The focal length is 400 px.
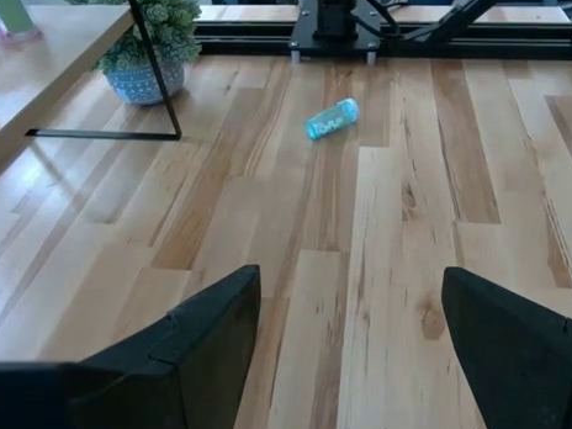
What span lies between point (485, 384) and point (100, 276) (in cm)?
33.7

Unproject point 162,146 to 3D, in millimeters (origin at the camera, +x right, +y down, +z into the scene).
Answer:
(-140, -78, 471)

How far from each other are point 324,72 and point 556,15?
38.4 centimetres

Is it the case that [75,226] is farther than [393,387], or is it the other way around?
[75,226]

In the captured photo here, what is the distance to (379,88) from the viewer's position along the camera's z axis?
0.508 metres

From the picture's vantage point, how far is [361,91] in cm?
50.7

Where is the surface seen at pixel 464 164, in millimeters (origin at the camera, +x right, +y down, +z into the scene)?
(184, -52, 396)

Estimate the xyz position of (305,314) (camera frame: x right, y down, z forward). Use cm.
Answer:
(1.5, 7.7, 30.5)

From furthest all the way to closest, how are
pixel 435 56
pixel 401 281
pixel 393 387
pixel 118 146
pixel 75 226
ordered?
1. pixel 435 56
2. pixel 118 146
3. pixel 75 226
4. pixel 401 281
5. pixel 393 387

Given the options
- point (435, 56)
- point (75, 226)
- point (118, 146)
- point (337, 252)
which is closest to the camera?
point (337, 252)

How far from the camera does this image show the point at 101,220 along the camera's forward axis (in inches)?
15.72

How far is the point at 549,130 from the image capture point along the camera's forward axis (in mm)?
417

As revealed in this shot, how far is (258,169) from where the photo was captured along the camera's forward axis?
425mm

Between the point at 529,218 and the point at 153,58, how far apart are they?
39.0cm

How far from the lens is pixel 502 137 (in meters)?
0.418

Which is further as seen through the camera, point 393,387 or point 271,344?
point 271,344

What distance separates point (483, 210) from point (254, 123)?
0.274 m

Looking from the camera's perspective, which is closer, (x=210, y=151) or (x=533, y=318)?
(x=533, y=318)

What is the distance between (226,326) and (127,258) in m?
0.314

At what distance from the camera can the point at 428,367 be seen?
0.874 ft

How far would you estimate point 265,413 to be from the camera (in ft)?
0.857

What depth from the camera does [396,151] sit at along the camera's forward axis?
1.381 ft

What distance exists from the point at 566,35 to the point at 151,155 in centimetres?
57.5
